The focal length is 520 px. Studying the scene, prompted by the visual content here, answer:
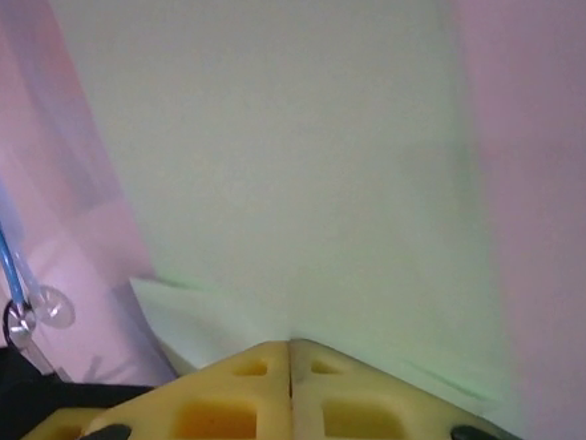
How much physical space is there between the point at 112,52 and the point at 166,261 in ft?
0.169

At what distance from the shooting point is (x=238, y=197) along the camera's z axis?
8.9 centimetres

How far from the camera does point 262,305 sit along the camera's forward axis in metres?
0.099

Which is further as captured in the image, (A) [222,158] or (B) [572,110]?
(A) [222,158]

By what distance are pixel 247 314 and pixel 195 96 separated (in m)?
0.045

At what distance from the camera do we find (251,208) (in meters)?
0.087

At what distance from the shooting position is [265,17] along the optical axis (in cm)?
6.4

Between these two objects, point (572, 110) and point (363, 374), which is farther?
point (363, 374)

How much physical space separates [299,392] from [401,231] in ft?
0.091

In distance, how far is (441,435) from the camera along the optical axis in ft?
0.210

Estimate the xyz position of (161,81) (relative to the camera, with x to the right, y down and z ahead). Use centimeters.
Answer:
(-2.4, -2.5, 9.1)

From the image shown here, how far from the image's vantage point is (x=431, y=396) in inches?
2.87

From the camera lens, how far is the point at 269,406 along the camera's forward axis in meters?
0.070

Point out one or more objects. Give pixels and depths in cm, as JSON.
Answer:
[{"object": "sheet", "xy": [287, 128], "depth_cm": 7.0}]

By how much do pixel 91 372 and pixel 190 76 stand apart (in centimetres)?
31.4

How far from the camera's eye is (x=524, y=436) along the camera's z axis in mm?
63

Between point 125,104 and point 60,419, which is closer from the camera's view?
point 125,104

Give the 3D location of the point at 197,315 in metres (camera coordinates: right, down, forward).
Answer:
(-0.023, 0.023, 0.127)
